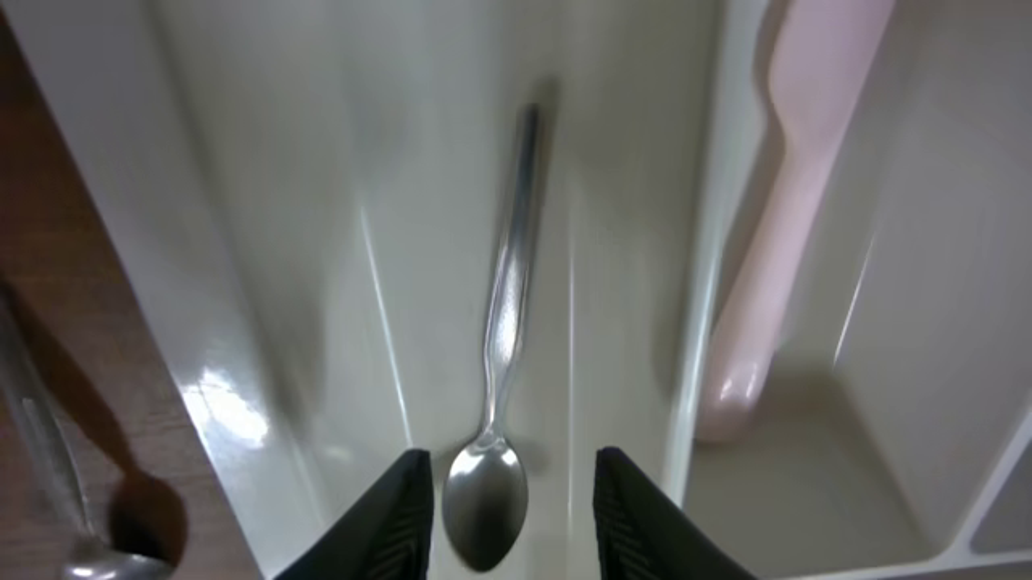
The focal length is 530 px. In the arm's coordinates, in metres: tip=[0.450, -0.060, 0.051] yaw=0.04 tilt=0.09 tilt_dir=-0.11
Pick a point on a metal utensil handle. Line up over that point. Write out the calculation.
Metal utensil handle: pixel (503, 335)
Spot straight below the gripper: (497, 324)
Error right in the picture ≈ 0.002 m
Error up in the picture ≈ -0.003 m
Picture right, in the arm's axes = (cos(yaw), sin(yaw)) = (cos(0.04), sin(0.04)) = (0.999, 0.040)
Picture up, in the arm's axes = (-sin(yaw), cos(yaw)) = (-0.040, 0.999)
Move = error right × picture right + error up × picture up = 0.002 × (0.999, 0.040) + (-0.003) × (-0.040, 0.999) = (0.002, -0.003) m
New position = tip + move = (0.450, -0.060) + (0.002, -0.003) = (0.452, -0.063) m
Length of the move = √(0.002² + (-0.003)²) = 0.004 m
Lined up before the move (within 0.02 m)? 0.004 < 0.02, so yes
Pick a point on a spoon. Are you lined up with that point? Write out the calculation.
Spoon: pixel (486, 484)
Spot straight below the gripper: (497, 324)
Error right in the picture ≈ -0.004 m
Error up in the picture ≈ -0.056 m
Picture right, in the arm's axes = (cos(yaw), sin(yaw)) = (cos(0.04), sin(0.04)) = (0.999, 0.040)
Picture up, in the arm's axes = (-sin(yaw), cos(yaw)) = (-0.040, 0.999)
Move = error right × picture right + error up × picture up = -0.004 × (0.999, 0.040) + (-0.056) × (-0.040, 0.999) = (-0.002, -0.056) m
New position = tip + move = (0.450, -0.060) + (-0.002, -0.056) = (0.448, -0.116) m
Length of the move = √((-0.002)² + (-0.056)²) = 0.056 m
Lined up (within 0.02 m)? 0.056 ≥ 0.02, so no
